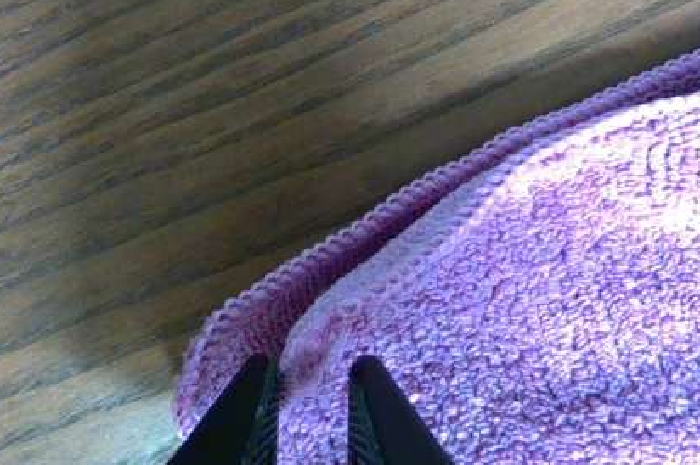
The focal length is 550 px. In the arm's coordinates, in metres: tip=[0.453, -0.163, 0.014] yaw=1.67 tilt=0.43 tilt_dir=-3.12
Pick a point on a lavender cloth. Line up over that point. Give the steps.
Lavender cloth: at (588, 289)
Where the gripper would land: (301, 364)
Error right in the image ~ 0.057 m
Error up in the image ~ 0.013 m
Image right, in the arm's axes = (cos(yaw), sin(yaw)) = (cos(1.67), sin(1.67)) = (-0.099, 0.995)
Image up, in the arm's axes = (-sin(yaw), cos(yaw)) = (-0.995, -0.099)
Move = error right * image right + error up * image up = 0.057 * (-0.099, 0.995) + 0.013 * (-0.995, -0.099) = (-0.019, 0.055) m
New position = tip + move = (0.453, -0.163) + (-0.019, 0.055) = (0.434, -0.108) m
Distance to move = sqrt((-0.019)**2 + 0.055**2) = 0.058 m
Already lined up (within 0.02 m)? 0.058 >= 0.02, so no
